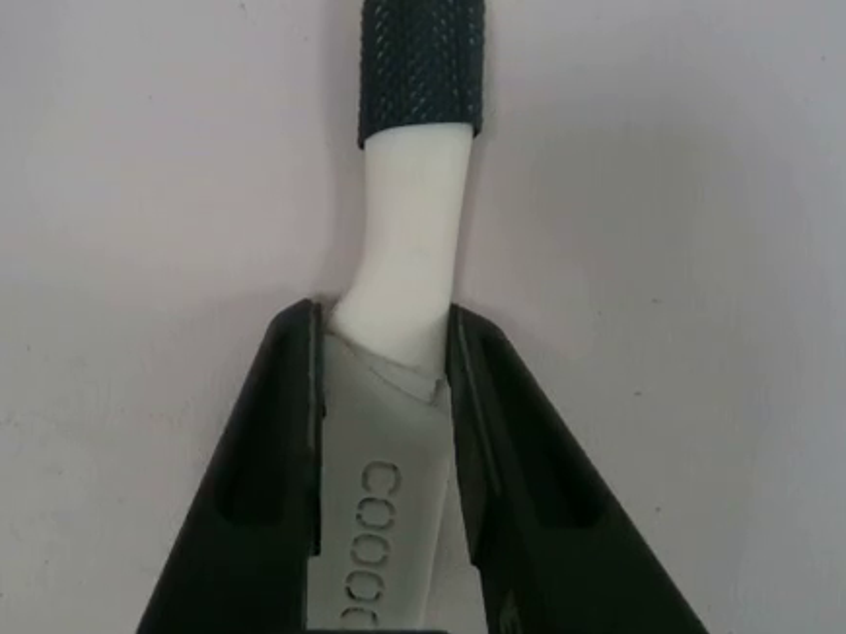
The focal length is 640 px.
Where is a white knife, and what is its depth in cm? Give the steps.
Location: (411, 205)
Endpoints: (335, 309), (445, 318)
Apparent size = √((445 - 335)² + (318 - 309)²) = 110 px
Real size ≈ 2.2 cm
Distance = focal length · real size / apparent size = 640 · 2.2 / 110 = 12.8 cm
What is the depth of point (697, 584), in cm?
14.6
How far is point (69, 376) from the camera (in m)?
0.137
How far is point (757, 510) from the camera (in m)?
0.145
